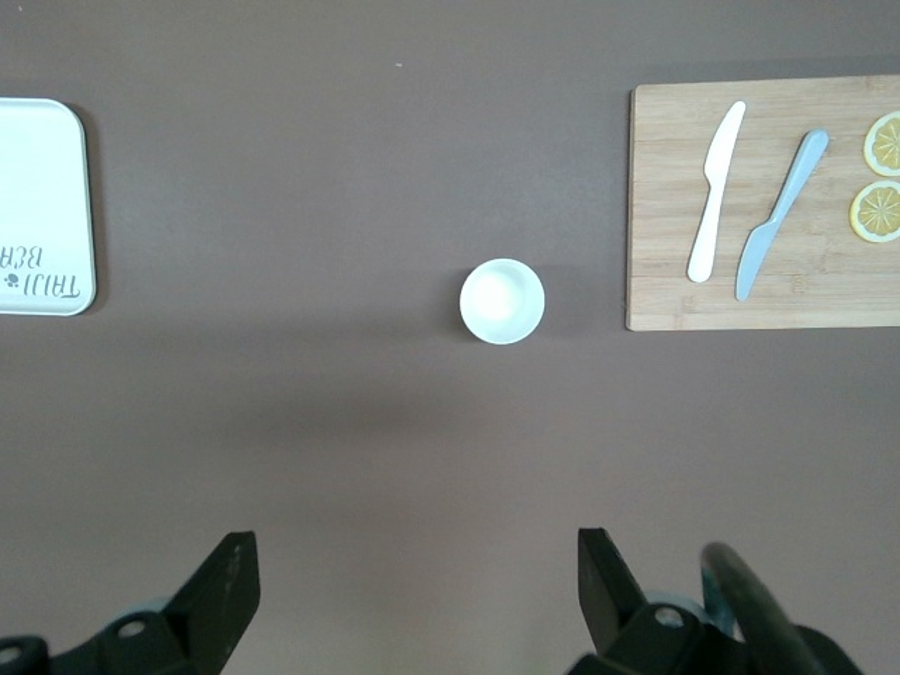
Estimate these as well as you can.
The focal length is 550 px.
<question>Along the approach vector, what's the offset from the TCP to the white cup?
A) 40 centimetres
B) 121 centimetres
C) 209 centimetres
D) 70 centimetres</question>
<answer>A</answer>
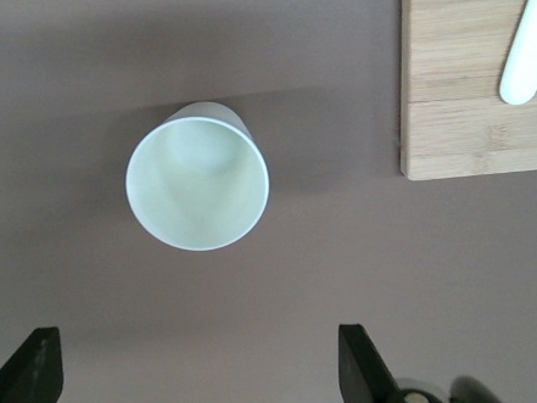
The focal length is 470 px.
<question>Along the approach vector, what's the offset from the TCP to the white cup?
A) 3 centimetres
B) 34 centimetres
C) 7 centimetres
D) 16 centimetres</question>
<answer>D</answer>
